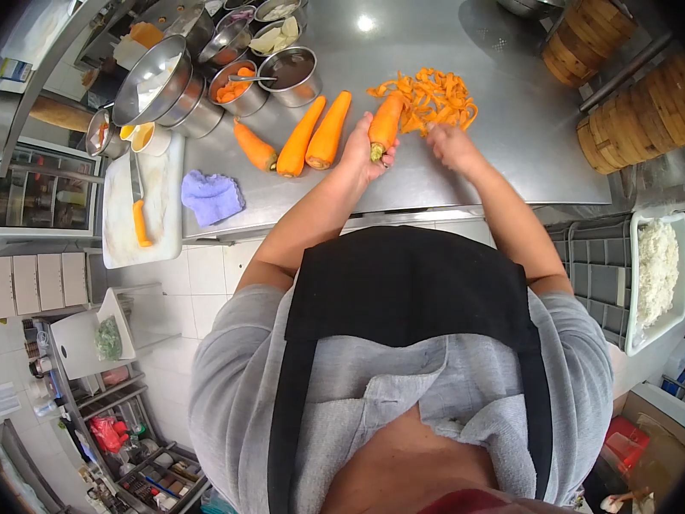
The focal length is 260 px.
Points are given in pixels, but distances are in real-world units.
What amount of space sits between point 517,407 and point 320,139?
46.5 cm

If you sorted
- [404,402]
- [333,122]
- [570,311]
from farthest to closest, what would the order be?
[333,122], [570,311], [404,402]

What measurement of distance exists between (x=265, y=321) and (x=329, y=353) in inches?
2.92

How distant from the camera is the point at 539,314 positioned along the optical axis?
0.577 feet

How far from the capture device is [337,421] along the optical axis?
127 mm

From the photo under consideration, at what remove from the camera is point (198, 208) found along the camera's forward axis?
49.3 centimetres

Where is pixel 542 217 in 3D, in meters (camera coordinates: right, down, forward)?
(0.752, -0.148, 0.767)

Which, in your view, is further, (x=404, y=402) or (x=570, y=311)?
(x=570, y=311)

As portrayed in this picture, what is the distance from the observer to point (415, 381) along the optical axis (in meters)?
0.14

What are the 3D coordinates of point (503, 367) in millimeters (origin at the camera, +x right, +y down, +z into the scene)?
(115, 78, 149)

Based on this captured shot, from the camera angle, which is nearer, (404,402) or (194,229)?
(404,402)

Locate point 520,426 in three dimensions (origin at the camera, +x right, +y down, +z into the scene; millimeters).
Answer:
(108, 103, 106)

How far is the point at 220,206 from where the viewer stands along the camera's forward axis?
49.8 cm

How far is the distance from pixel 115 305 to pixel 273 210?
1370 mm

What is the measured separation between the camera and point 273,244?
358mm

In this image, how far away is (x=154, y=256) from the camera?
1.762 feet

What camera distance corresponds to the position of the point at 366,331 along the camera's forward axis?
0.18m

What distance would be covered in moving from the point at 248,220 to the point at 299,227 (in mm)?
202

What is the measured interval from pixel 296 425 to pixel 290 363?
0.146 ft

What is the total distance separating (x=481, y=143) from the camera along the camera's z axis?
433 millimetres

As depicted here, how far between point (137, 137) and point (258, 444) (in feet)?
2.47

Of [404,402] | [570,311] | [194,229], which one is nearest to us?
[404,402]
